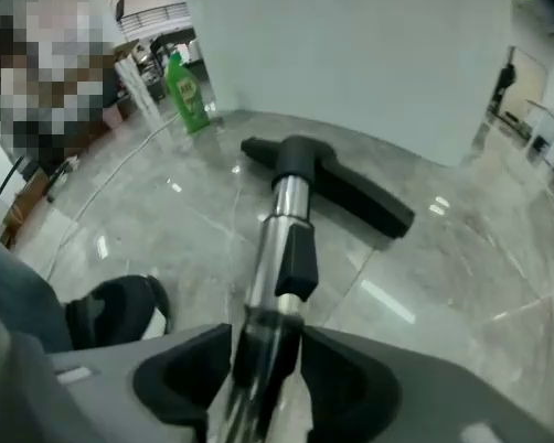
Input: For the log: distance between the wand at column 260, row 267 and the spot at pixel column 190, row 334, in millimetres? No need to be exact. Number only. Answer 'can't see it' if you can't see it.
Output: 56
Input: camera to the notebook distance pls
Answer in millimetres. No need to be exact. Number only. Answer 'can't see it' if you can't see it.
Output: can't see it
